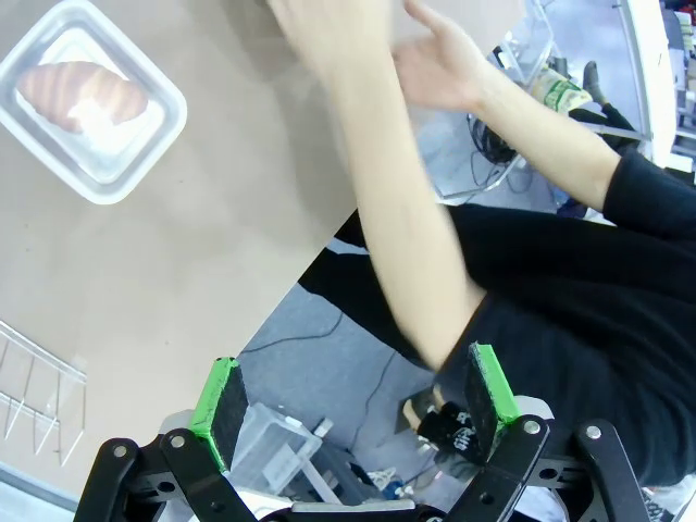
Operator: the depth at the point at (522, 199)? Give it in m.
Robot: Approximately 2.225 m.
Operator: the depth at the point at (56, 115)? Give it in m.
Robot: Approximately 0.280 m.
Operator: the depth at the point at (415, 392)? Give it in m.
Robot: Approximately 2.326 m.
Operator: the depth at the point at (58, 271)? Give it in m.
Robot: Approximately 0.352 m.
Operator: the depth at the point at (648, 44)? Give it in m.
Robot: Approximately 1.146 m.
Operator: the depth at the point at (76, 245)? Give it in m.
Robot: Approximately 0.357 m.
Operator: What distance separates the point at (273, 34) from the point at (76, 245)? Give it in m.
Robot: It's about 0.328 m.
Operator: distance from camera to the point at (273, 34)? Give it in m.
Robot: The point at (273, 34) sits about 0.406 m away.
